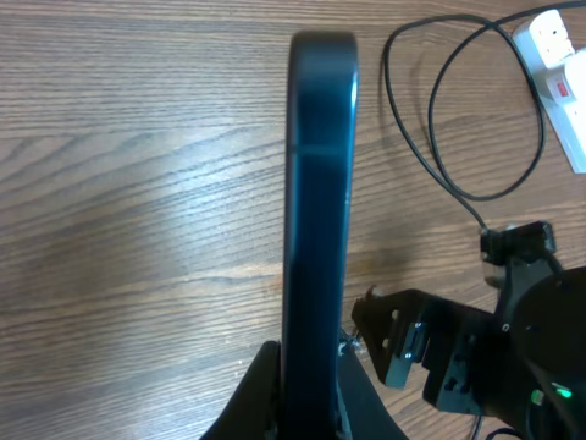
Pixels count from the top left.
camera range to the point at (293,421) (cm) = 6
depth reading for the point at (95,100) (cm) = 31
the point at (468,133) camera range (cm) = 45
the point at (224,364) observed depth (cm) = 34
